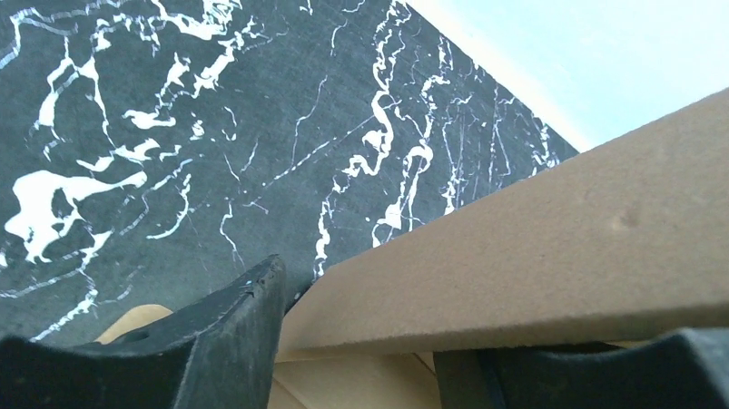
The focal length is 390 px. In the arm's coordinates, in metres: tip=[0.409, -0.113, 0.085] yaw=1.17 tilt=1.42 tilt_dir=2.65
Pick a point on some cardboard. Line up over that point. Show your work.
Cardboard: pixel (599, 254)
Going straight down, the gripper lands at: (311, 293)
Gap right in the image ≈ -0.006 m (measured parallel to the ground, though from here the point appears right of the landing spot)
Gap up in the image ≈ -0.031 m (measured parallel to the ground, though from here the point appears above the landing spot)
Image right, in the arm's axes = (cos(yaw), sin(yaw)) = (cos(1.17), sin(1.17)) = (0.390, 0.921)
Image up, in the arm's axes = (-sin(yaw), cos(yaw)) = (-0.921, 0.390)
Move = gap right × image right + gap up × image up = -0.006 × (0.390, 0.921) + (-0.031) × (-0.921, 0.390) = (0.026, -0.018) m
New position = tip + move = (0.409, -0.113) + (0.026, -0.018) = (0.435, -0.131) m
Length of the move = √(0.026² + (-0.018)²) = 0.032 m
Already lined up (within 0.02 m)? 0.032 ≥ 0.02, so no
